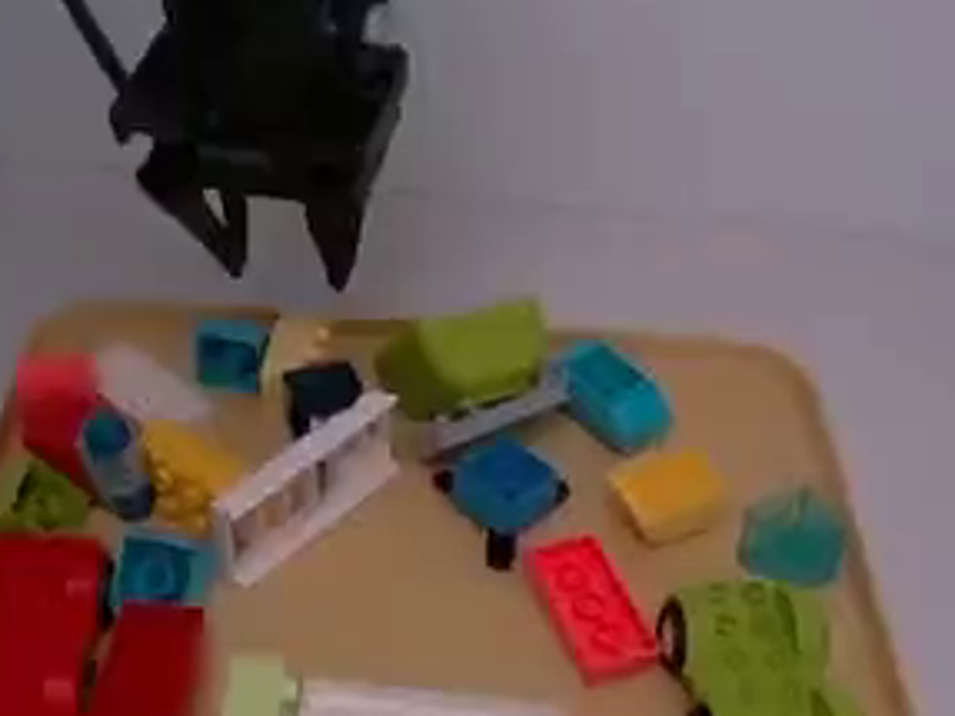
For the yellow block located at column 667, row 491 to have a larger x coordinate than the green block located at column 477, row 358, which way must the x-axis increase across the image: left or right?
right
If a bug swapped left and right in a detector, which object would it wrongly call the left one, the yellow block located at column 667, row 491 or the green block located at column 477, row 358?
the yellow block
